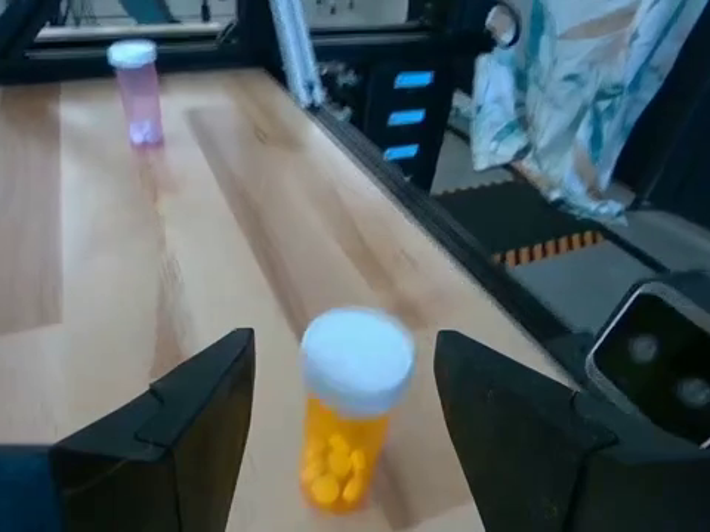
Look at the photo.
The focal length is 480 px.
The pink bottle seen at (132,53) stays put; to reach it, must the orange medicine bottle seen at (358,349) move farther from the camera or closer to it?
farther

The pink bottle seen at (132,53) is the target. Which way does the orange medicine bottle seen at (358,349) have to move in the image to reach it, right or left?
left

Looking at this image, is the pink bottle seen at (132,53) too wide for a gripper whose fingers open to 0.01 meters?
Yep

In the displayed image, does the orange medicine bottle seen at (358,349) lie down or up relative to the pink bottle seen at (132,53)?
down

